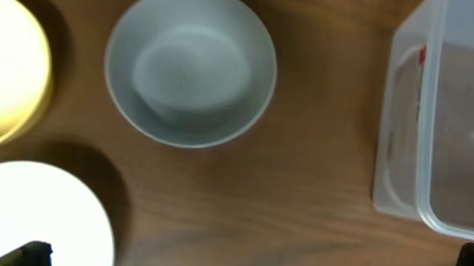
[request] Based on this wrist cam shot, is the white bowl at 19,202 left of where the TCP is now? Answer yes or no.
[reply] Yes.
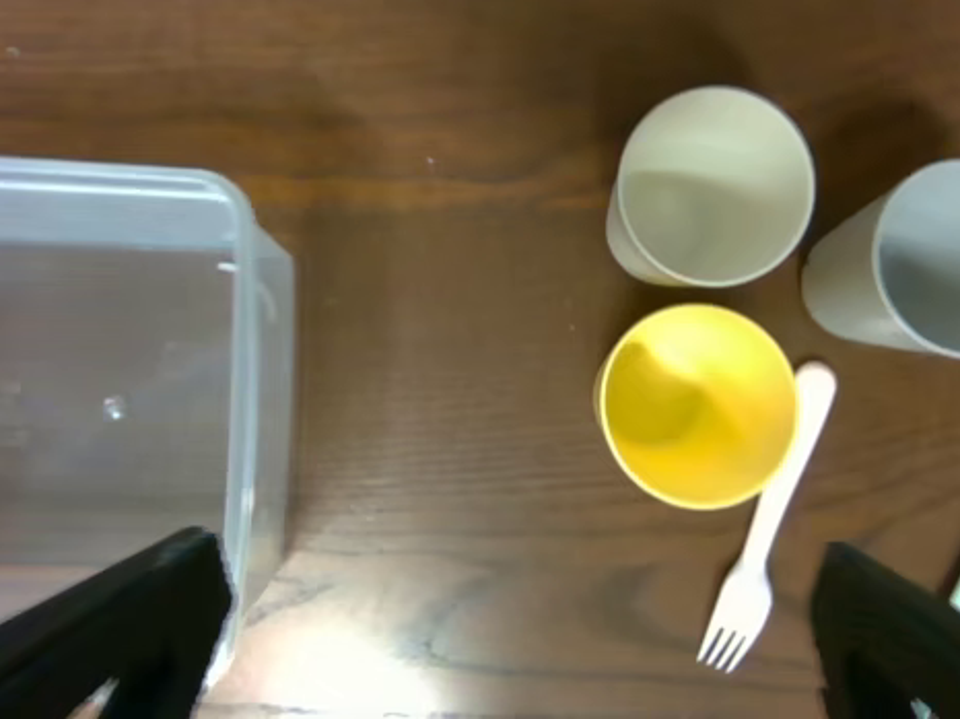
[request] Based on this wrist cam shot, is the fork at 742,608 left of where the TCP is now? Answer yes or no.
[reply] No.
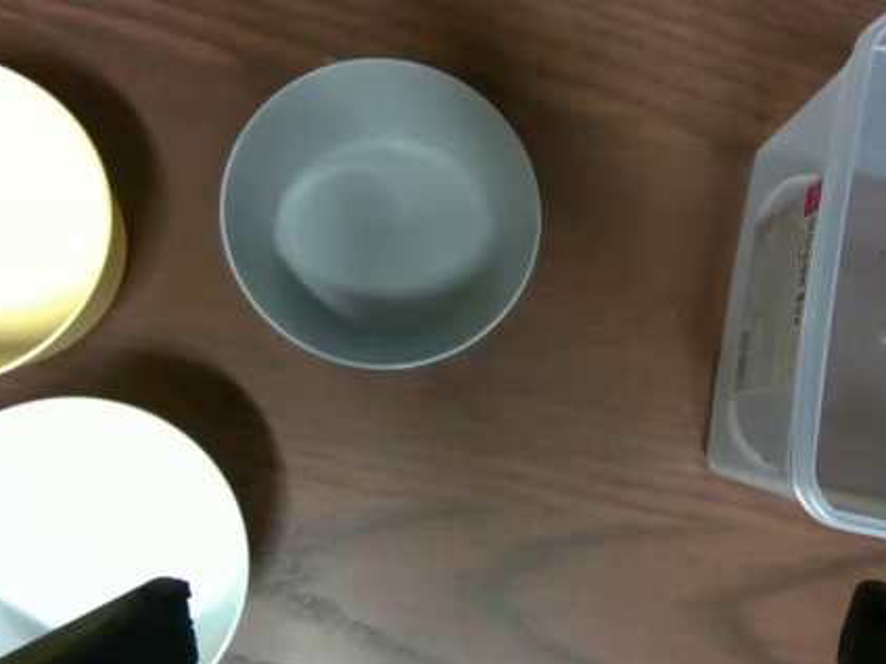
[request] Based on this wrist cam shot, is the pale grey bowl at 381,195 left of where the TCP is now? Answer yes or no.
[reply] Yes.
